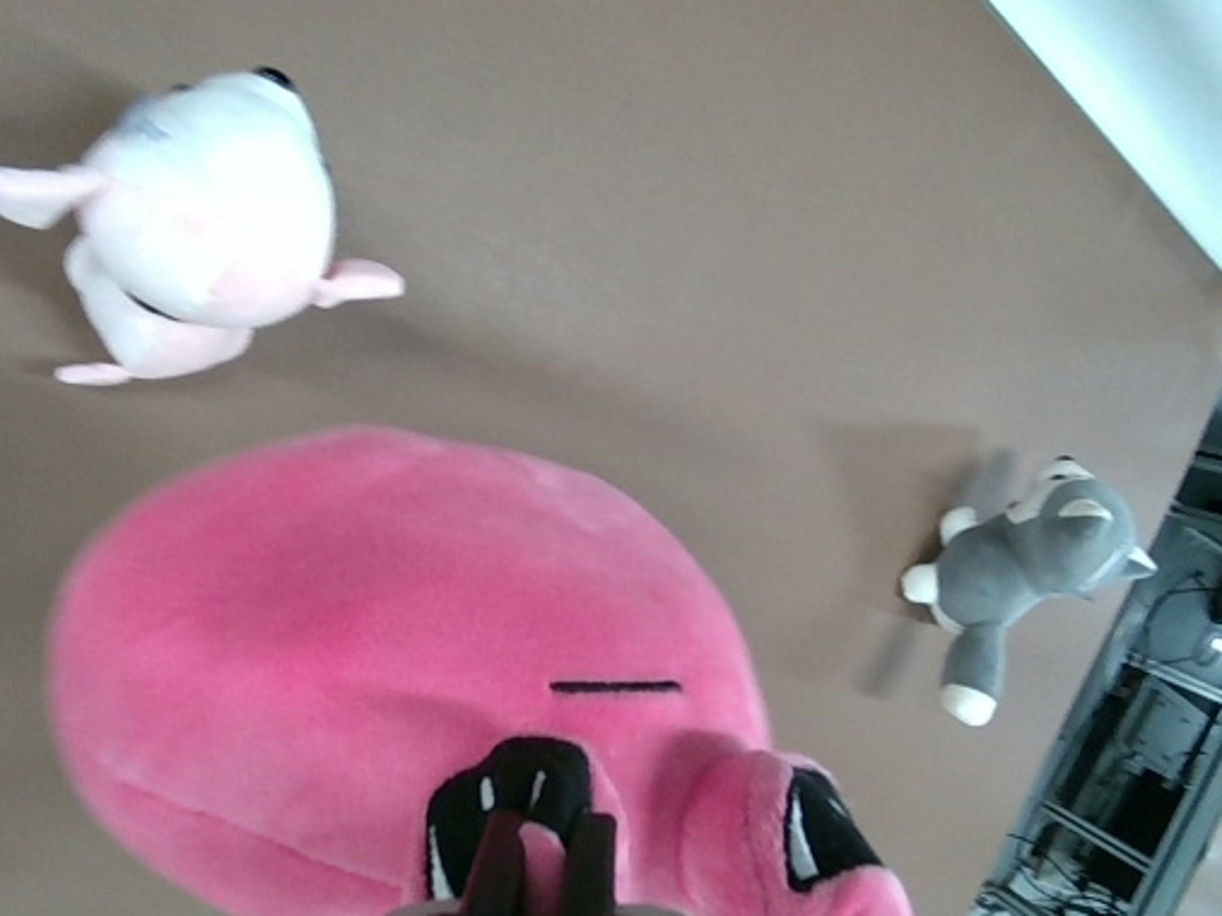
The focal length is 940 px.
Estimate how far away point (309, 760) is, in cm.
18.4
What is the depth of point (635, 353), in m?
0.697
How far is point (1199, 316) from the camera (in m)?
1.087
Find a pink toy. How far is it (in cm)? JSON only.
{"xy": [307, 644], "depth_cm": 19.5}
